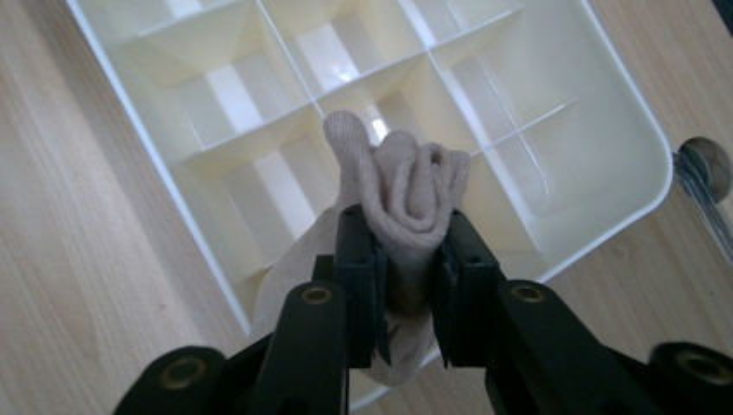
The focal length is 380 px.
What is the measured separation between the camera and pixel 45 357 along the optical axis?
185 millimetres

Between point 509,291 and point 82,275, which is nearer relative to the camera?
point 509,291

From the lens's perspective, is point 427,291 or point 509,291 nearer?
point 509,291

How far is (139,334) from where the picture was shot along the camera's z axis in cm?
19.3

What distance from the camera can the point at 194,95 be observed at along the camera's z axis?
8.23 inches

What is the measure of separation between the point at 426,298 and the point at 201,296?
0.499 feet

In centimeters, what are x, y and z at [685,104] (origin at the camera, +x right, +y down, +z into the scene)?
(23.9, -7.7, 27.9)

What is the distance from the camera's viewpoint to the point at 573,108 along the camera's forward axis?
0.21 metres

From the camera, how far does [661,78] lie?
27.8cm

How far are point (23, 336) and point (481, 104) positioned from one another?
0.929 ft

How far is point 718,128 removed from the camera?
0.926ft

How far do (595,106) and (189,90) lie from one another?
0.719ft

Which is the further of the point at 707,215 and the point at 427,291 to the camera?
the point at 707,215

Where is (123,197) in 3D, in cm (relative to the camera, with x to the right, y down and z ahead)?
(-13.0, -0.5, 20.0)

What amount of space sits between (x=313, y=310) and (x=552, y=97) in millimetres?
208

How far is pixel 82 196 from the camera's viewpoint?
19.6 centimetres

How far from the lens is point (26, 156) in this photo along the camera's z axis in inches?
7.64

